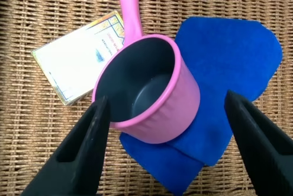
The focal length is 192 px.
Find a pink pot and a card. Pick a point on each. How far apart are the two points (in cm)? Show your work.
Pink pot: at (150, 89), depth ~ 18.1 cm
Card: at (76, 60), depth ~ 19.5 cm
Gap in the image plane ~ 8.2 cm
Depth gap = 19.5 - 18.1 = 1.4 cm
Total distance = sqrt(gap in the image plane**2 + depth gap**2) = sqrt(8.2**2 + 1.4**2) = 8.3 cm
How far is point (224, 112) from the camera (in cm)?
18.4
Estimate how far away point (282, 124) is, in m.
0.258
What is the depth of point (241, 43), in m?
0.189
